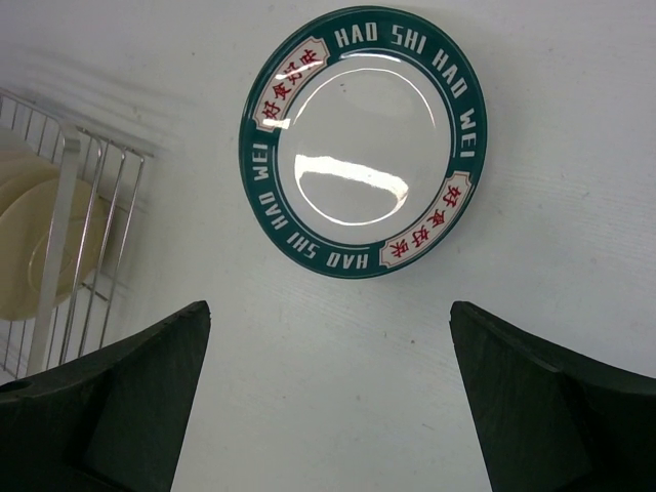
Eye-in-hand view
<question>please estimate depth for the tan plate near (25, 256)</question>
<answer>35.5 centimeters</answer>
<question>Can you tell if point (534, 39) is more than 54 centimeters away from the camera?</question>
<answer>No</answer>
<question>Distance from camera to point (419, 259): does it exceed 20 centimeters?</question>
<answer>Yes</answer>
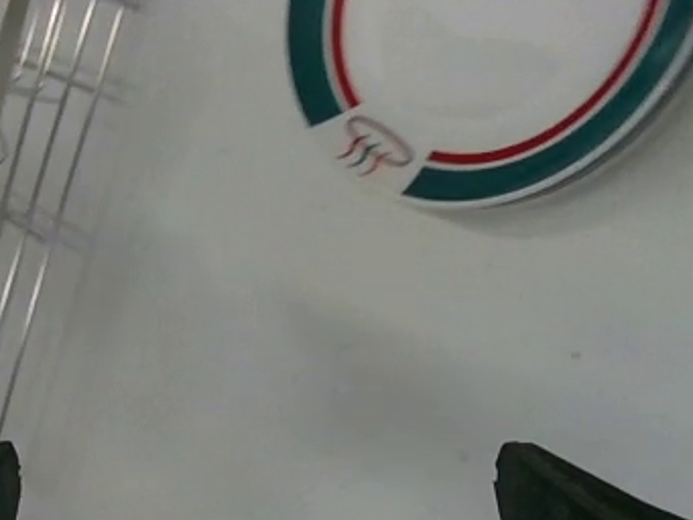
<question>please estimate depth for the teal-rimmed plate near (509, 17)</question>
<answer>38.7 centimeters</answer>
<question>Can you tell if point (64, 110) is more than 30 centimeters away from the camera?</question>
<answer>Yes</answer>
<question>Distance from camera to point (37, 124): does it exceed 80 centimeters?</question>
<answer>No</answer>
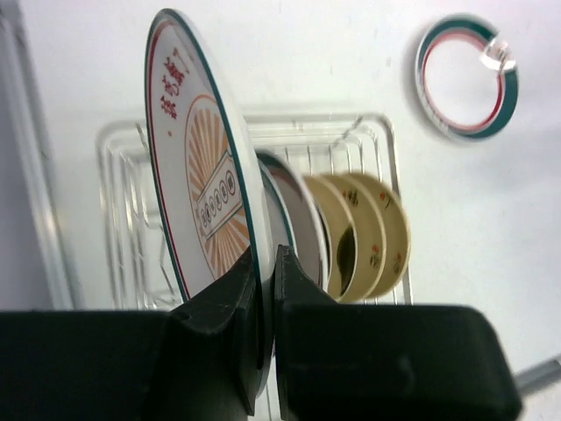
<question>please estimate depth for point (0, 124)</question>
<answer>35.7 centimeters</answer>
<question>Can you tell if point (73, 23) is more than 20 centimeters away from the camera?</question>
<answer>Yes</answer>
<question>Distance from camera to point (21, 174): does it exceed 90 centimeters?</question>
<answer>No</answer>
